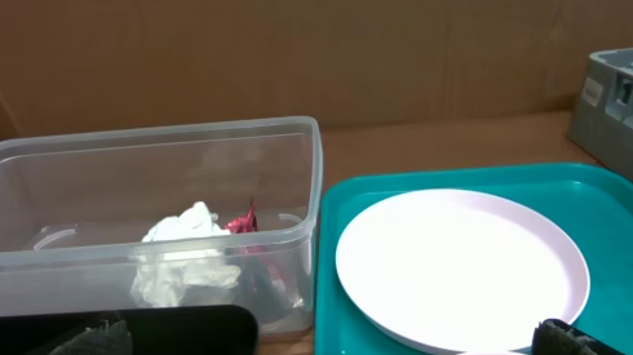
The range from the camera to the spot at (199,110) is 631 millimetres.
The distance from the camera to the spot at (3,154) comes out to 408 millimetres.
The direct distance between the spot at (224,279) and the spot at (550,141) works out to 461 millimetres.
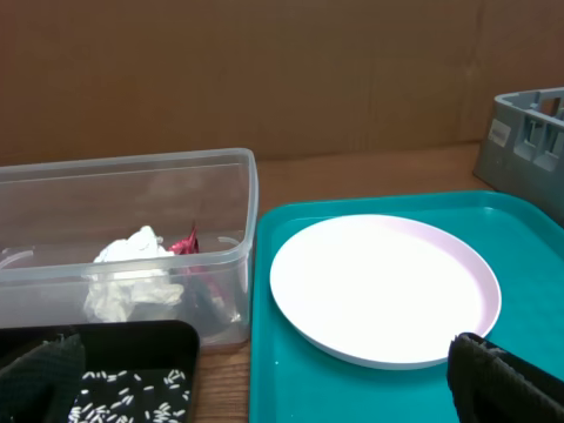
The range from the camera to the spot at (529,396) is 69 millimetres.
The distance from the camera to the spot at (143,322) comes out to 260 millimetres.
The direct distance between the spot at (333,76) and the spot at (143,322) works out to 441 millimetres.
